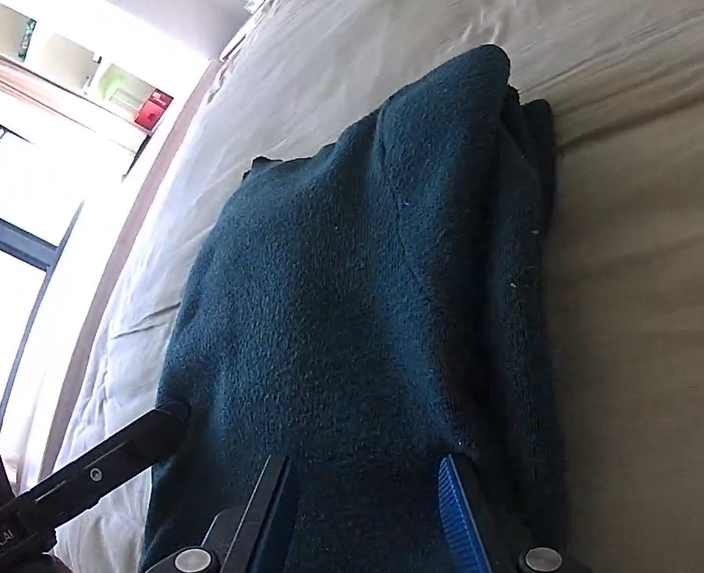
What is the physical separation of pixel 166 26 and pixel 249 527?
2.491 meters

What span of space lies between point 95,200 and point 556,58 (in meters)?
2.879

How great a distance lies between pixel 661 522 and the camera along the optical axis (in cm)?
8.9

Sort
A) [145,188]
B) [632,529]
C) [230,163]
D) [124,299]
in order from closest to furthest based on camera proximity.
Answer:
1. [632,529]
2. [230,163]
3. [124,299]
4. [145,188]

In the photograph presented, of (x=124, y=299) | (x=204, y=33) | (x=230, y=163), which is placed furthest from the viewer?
(x=204, y=33)

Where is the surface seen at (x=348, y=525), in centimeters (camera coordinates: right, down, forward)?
(-0.2, 7.2, 13.2)

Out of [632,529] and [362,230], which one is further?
[362,230]

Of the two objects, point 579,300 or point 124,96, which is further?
point 124,96

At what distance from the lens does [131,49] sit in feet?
6.703

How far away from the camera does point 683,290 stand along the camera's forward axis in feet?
0.372

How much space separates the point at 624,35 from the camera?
168mm

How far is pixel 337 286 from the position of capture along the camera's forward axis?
171 mm

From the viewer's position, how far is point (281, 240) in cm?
21.0

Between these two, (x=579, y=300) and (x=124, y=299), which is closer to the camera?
(x=579, y=300)

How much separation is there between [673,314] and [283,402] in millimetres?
131

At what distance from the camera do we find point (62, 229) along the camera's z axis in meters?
2.441

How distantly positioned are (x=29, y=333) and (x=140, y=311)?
2213 mm

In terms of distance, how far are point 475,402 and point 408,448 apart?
2.7 centimetres

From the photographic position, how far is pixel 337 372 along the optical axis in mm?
153

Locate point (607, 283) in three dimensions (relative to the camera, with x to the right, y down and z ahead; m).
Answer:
(0.079, -0.002, 0.133)

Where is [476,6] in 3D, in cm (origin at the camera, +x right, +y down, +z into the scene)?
(8.4, -20.0, 28.8)

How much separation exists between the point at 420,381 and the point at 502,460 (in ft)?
0.109

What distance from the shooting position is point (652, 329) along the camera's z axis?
11.6cm
